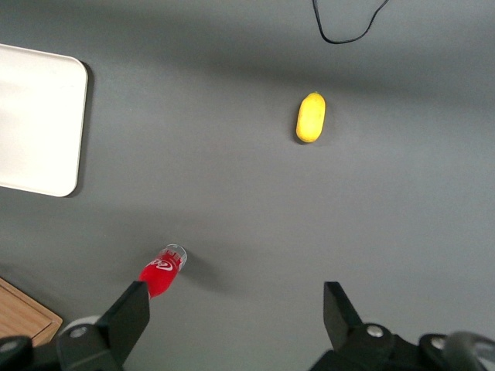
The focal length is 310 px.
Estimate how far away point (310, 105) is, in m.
0.510
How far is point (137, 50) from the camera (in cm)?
55.1
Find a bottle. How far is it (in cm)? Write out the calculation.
Pixel: (161, 270)
Edge pixels: (154, 260), (173, 279)
Size in the image = sqrt((173 - 154)^2 + (279 - 260)^2) = 27 px
Actual size ≈ 4.6 cm
Distance = focal length * actual size / size in the image = 310 * 4.6 / 27 = 52.8 cm
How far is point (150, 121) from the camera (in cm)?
56.7
